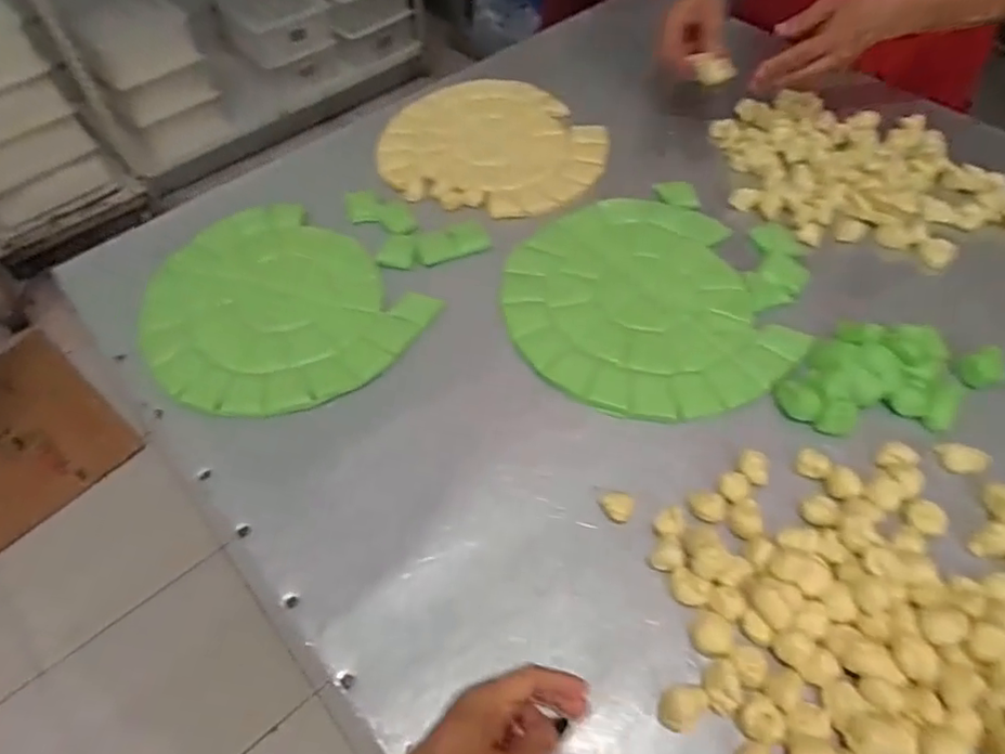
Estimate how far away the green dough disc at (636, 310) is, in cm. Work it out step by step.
Edges: (509, 337), (808, 337)
Real size ≈ 32.6 cm
Size in pixels = 808 - 509 = 299 px
Focal length ≈ 650 px
Depth = focal length · real size / size in pixels = 650 · 32.6 / 299 = 70.9 cm
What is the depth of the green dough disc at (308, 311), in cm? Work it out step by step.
Edges: (141, 305), (440, 305)
Real size ≈ 33.3 cm
Size in pixels = 440 - 141 = 299 px
Depth = focal length · real size / size in pixels = 650 · 33.3 / 299 = 72.4 cm
